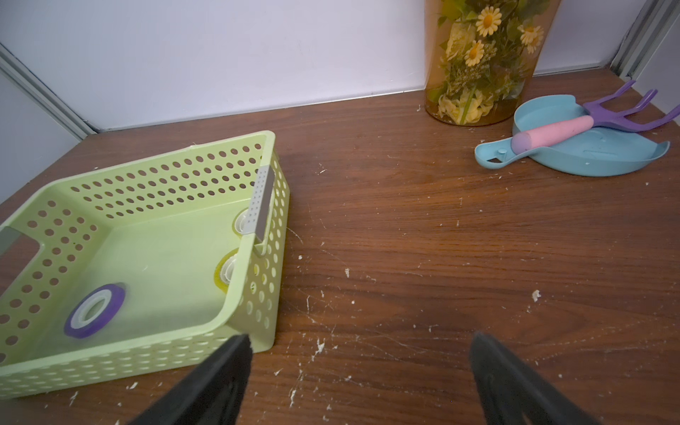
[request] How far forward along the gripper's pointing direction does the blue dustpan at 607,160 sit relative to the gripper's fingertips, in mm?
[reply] ~188 millimetres
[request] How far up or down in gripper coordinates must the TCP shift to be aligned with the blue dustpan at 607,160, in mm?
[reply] up by 24 millimetres
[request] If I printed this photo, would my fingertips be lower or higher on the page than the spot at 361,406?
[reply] higher
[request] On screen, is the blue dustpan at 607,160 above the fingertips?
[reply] yes
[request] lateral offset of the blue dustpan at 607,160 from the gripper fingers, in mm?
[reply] right by 263 millimetres
